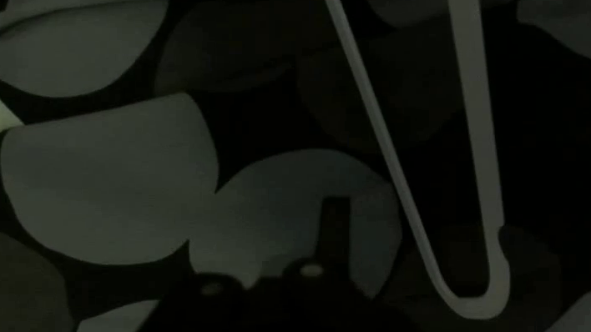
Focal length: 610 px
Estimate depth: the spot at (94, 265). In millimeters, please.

301 millimeters

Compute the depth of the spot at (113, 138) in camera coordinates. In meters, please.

0.279 meters

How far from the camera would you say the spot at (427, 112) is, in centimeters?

27.1 centimeters

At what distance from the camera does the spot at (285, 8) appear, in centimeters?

27.4 centimeters

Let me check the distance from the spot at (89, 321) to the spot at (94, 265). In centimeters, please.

3.8 centimeters

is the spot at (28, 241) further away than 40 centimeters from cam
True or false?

false

